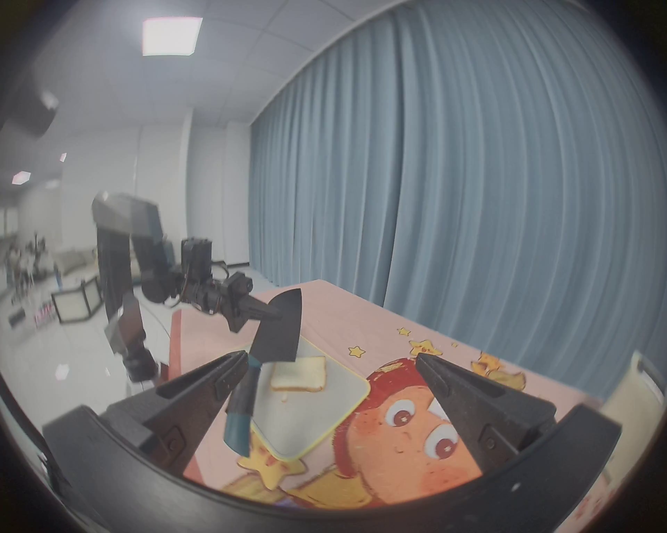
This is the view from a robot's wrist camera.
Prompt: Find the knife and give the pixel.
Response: [277, 337]

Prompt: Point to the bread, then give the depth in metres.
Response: [299, 373], 0.29 m

